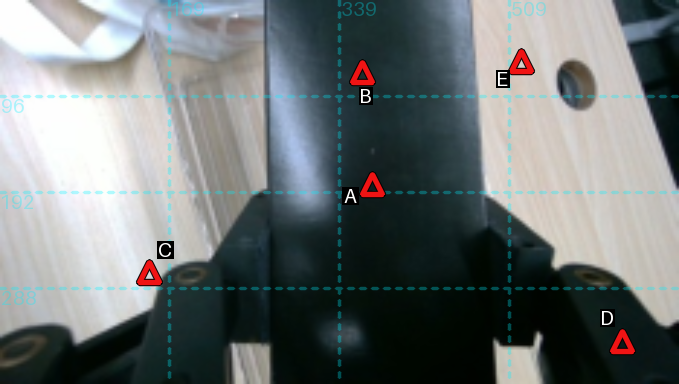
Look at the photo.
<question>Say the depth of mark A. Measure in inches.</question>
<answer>3.1 inches</answer>
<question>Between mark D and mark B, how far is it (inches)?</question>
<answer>2.7 inches</answer>
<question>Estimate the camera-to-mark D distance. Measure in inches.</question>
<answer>2.0 inches</answer>
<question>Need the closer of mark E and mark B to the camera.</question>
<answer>mark B</answer>
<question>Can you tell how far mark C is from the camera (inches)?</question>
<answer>8.5 inches</answer>
